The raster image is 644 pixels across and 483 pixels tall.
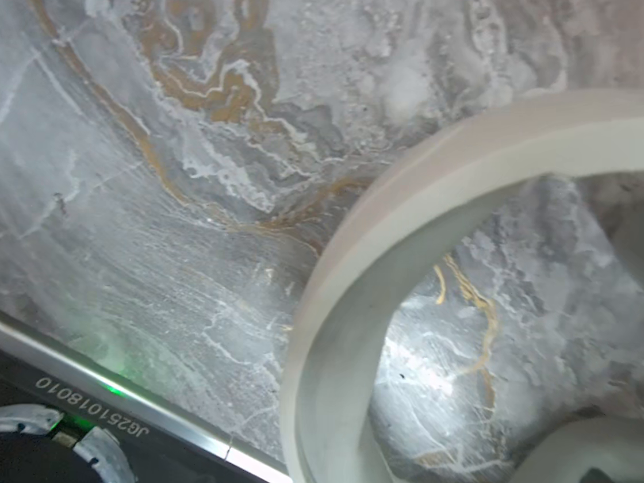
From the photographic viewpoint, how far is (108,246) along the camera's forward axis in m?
0.161

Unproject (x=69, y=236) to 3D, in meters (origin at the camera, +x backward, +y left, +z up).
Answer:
(-0.161, 0.088, 0.001)

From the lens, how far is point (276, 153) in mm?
146

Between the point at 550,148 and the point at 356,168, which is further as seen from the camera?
the point at 356,168

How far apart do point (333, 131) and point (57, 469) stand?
149 millimetres

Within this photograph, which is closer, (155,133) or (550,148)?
(550,148)

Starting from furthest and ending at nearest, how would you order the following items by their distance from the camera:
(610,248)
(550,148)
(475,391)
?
(475,391), (610,248), (550,148)

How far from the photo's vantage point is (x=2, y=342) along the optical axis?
6.82 inches

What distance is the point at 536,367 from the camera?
0.154m

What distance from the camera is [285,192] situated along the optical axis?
149 mm

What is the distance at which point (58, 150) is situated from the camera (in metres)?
0.154

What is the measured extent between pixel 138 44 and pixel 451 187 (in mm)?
116

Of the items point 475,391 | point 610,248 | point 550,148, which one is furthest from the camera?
point 475,391

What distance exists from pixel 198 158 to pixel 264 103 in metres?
0.030

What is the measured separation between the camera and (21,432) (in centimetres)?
16.0

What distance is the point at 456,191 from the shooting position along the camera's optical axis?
0.264 ft

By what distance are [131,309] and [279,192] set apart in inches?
2.85

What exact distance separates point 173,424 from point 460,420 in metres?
0.126

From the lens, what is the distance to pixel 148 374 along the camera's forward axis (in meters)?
0.172

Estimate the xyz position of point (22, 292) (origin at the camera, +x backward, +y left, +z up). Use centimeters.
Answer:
(-16.8, 10.8, -1.9)

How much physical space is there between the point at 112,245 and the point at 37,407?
66 mm

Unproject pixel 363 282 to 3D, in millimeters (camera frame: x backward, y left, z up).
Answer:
(-98, -11, -10)
